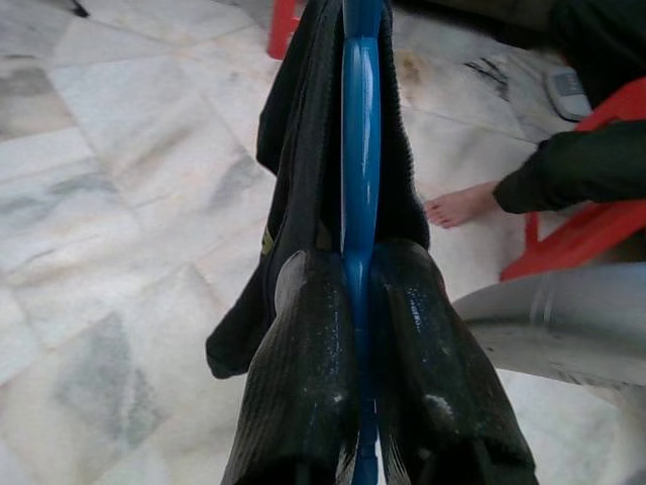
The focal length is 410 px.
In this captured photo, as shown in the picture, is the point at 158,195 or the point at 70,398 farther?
the point at 158,195

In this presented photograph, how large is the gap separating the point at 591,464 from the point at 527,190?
627mm

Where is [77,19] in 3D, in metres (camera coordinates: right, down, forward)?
(-0.735, -0.646, 1.181)

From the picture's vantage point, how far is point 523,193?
81.2 centimetres

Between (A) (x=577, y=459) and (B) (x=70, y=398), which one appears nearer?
(B) (x=70, y=398)

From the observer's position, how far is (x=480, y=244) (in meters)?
1.041

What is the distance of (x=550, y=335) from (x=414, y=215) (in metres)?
0.274

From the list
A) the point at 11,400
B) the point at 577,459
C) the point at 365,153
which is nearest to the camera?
the point at 365,153

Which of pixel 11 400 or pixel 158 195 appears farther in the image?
pixel 158 195

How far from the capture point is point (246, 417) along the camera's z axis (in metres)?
0.061

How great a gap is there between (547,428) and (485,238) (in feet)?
1.504

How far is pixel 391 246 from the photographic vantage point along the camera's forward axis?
89 millimetres

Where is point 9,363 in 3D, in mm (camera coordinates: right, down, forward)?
(-587, 226, 742)

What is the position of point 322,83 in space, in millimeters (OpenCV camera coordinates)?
(-1, -42, 108)

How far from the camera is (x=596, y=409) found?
0.947 m

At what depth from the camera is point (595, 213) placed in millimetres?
832

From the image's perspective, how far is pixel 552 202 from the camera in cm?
76.9

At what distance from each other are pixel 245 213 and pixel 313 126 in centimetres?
87.8

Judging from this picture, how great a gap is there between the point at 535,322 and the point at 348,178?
0.993ft

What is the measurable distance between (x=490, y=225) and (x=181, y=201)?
784mm

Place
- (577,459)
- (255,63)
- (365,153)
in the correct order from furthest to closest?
(255,63), (577,459), (365,153)

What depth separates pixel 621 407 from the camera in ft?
3.145

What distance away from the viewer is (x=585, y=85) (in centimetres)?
91.2
